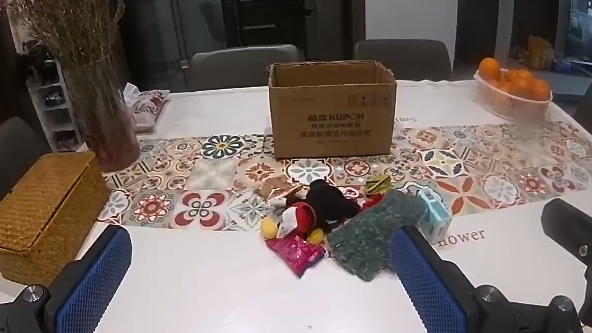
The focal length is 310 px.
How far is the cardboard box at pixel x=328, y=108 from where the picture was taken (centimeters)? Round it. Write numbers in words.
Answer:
Fifty-five centimetres
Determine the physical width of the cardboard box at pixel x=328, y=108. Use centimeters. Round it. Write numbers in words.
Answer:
Twenty-three centimetres
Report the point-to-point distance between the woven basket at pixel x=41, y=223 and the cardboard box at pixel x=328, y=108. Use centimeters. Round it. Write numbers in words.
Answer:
Fifty-two centimetres
